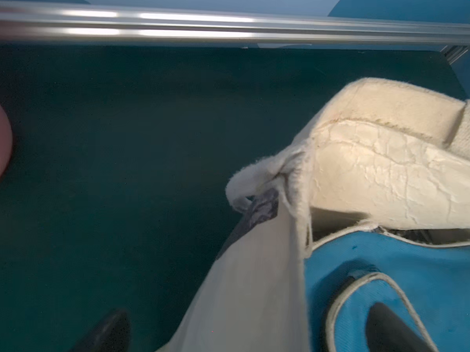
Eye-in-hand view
Need to align with the canvas bag at (401,158): what's my horizontal and vertical correction? Answer: Right 0.111 m, up 0.000 m
Fingertips: closer than 0.14 m to the blue cover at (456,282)? (Y/N) Answer: N
Is the canvas bag at (401,158) still farther away than 0.06 m along the line the tool tip is pointing? (Y/N) Answer: Y
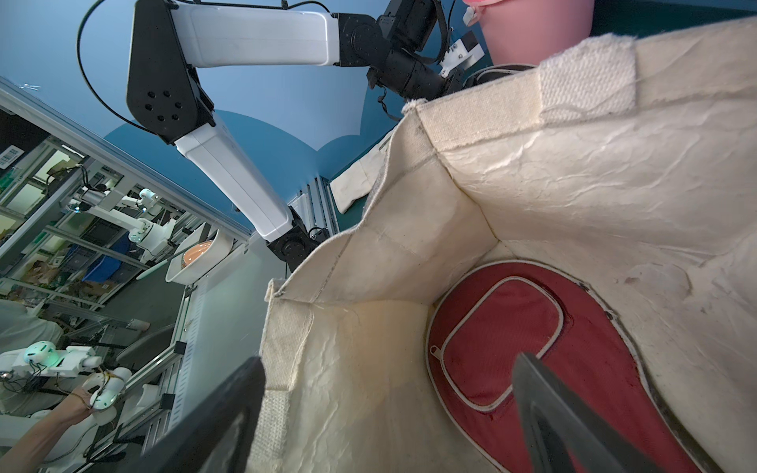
Need to align with the canvas bag at (584,166): what's my horizontal and vertical correction? Answer: Right 0.123 m, up 0.047 m
Is the canvas bag at (584,166) still farther away than 0.04 m along the line the tool tip is pointing? (Y/N) Answer: Y
